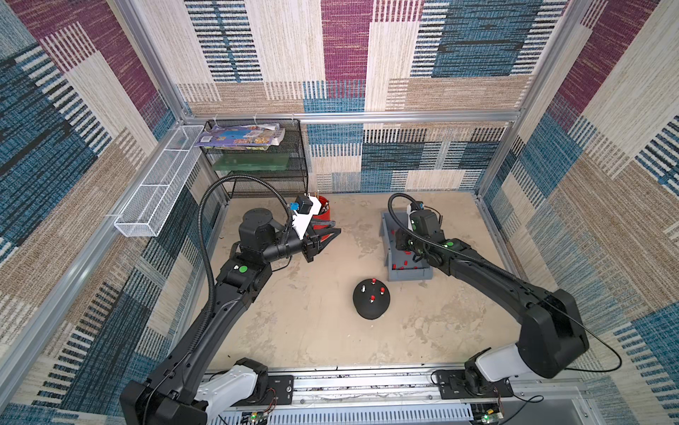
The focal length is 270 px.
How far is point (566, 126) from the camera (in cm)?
78.8
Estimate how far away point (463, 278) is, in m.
0.584
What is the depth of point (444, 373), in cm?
76.7
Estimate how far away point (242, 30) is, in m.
0.753
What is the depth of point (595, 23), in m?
0.695
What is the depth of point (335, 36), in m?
0.771
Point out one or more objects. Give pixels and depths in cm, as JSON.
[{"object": "black wire shelf rack", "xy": [274, 172], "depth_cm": 117.7}, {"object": "white wire mesh basket", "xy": [144, 212], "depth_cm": 71.8}, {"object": "colourful book on shelf", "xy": [255, 136], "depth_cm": 83.6}, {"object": "black dome screw fixture", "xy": [372, 297], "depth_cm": 79.1}]
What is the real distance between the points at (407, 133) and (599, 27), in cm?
56.3
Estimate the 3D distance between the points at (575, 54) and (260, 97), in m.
0.946
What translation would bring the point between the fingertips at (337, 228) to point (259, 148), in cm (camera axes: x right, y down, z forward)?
-23.8, -23.3, 14.6
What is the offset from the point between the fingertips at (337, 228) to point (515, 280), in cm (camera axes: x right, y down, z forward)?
33.7, 9.4, -15.2
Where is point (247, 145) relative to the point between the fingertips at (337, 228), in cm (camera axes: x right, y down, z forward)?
-27.4, -24.3, 14.7
